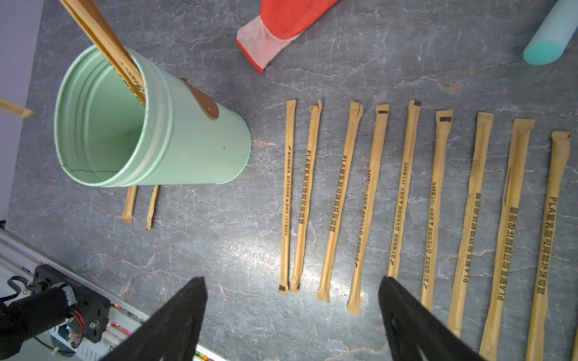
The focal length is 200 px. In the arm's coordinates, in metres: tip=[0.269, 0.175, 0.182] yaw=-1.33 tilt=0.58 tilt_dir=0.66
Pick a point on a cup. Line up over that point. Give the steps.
Cup: at (175, 146)
Going straight down, the gripper lands at: (325, 226)
Offset right in the image ≈ -0.112 m
Offset up in the image ≈ 0.077 m
Image right, in the arm's axes = (cos(yaw), sin(yaw)) = (cos(-1.33), sin(-1.33)) = (0.238, -0.971)
Image up, in the arm's axes = (-sin(yaw), cos(yaw)) = (0.971, 0.238)
Move = offset right × image right + offset up × image up = -0.112 × (0.238, -0.971) + 0.077 × (0.971, 0.238) = (0.048, 0.127) m
Target = tip + move = (0.269, 0.175) + (0.048, 0.127) = (0.317, 0.302) m
Length of the move = √(0.048² + 0.127²) = 0.136 m
Lined up before the move (within 0.02 m)? 0.136 ≥ 0.02, so no
